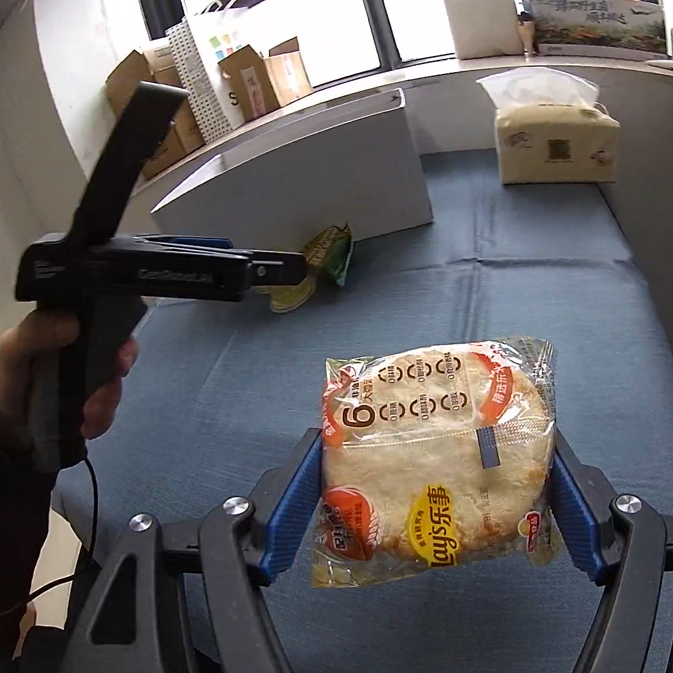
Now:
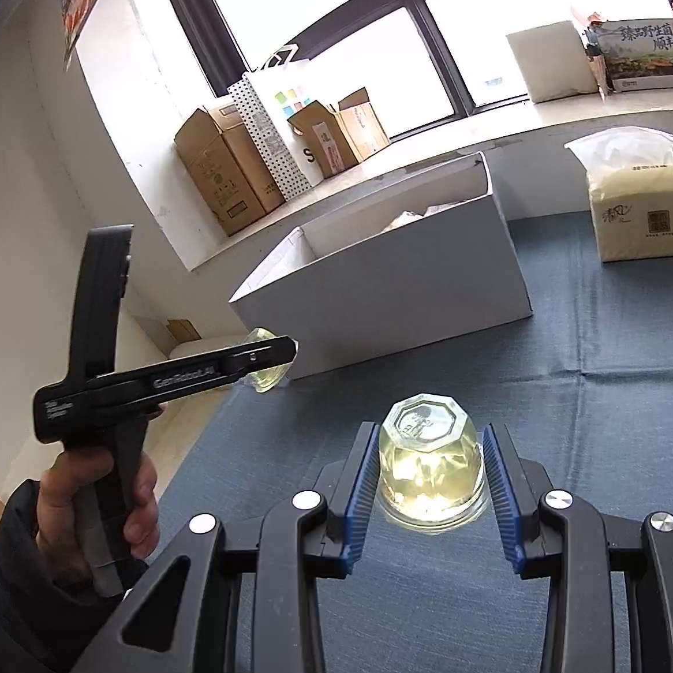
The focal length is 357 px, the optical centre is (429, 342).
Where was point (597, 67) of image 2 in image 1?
[526, 32]
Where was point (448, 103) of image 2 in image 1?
[376, 57]
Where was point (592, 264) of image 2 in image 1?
[493, 185]
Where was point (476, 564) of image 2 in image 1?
hidden
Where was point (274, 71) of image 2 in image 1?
[213, 16]
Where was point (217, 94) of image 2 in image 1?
[153, 36]
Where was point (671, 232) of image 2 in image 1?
[570, 160]
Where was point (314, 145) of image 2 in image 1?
[240, 89]
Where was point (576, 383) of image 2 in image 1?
[472, 268]
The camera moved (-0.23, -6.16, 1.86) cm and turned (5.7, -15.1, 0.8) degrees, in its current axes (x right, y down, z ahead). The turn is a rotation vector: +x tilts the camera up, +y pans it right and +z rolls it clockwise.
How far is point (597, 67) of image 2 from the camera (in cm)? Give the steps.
In image 1: (526, 32)
Lens distortion: too large to triangulate
Depth ≈ 46.4 cm
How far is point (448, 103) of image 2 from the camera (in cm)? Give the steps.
In image 1: (376, 57)
Lens distortion: too large to triangulate
Depth ≈ 87.7 cm
